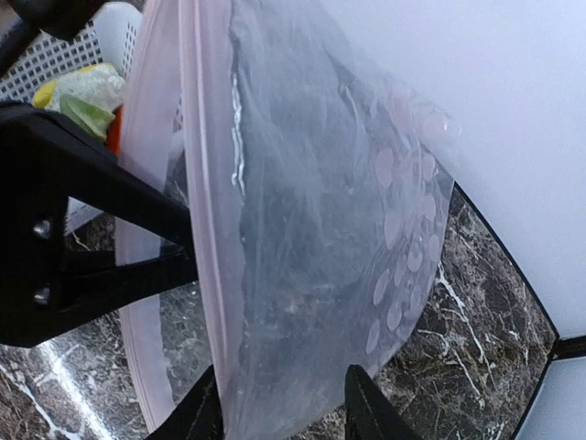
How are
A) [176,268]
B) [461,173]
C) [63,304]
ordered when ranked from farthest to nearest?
[461,173] → [176,268] → [63,304]

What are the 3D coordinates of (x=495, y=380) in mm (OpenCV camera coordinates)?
(298, 226, 333)

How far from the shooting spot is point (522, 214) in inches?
15.69

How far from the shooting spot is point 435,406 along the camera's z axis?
0.303 m

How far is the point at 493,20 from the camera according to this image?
11.26 inches

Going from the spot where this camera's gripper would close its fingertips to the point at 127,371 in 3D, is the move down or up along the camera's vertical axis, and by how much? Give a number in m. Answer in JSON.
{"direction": "down", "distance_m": 0.091}

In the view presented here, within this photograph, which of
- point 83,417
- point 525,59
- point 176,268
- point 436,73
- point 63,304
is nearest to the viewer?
point 63,304

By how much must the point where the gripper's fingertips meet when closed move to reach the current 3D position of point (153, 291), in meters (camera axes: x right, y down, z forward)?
(-0.045, -0.028, 0.006)

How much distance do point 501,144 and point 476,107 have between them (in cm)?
6.5

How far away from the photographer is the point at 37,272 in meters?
0.066

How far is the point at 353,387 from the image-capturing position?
0.275 ft

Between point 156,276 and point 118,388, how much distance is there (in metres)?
0.229

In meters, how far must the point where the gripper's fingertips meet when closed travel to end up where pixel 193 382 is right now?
0.214

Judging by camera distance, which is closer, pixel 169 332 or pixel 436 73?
pixel 169 332

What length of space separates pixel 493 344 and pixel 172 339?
0.418 meters

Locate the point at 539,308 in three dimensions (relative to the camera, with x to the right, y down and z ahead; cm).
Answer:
(44.2, 15.2, 40.4)

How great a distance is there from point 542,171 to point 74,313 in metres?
0.518

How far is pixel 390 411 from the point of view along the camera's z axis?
2.57 inches

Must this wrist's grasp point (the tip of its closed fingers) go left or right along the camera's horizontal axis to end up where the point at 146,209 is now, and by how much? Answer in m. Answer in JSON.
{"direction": "left", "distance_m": 0.041}

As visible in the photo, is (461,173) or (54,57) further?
(461,173)

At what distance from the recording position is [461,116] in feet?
1.328

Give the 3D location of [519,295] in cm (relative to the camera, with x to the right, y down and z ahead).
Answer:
(38.1, 12.1, 40.0)

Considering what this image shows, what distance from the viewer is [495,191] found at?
420 millimetres

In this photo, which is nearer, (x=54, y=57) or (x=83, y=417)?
(x=83, y=417)

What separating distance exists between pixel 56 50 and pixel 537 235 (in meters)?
0.738

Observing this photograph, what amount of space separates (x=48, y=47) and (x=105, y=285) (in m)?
0.377

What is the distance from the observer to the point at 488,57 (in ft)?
1.057
